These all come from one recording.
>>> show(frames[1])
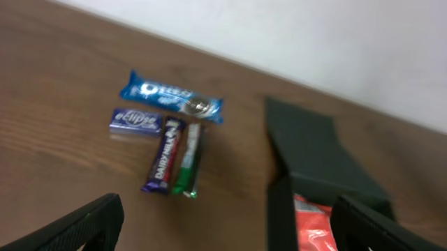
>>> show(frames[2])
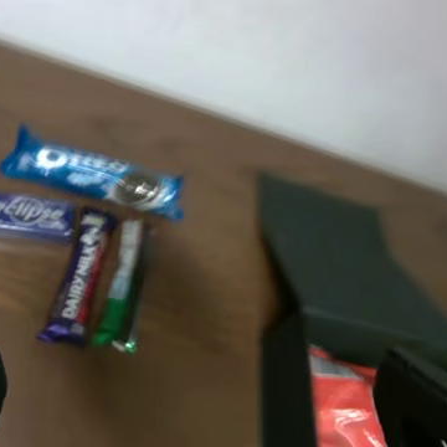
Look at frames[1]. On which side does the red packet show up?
Right.
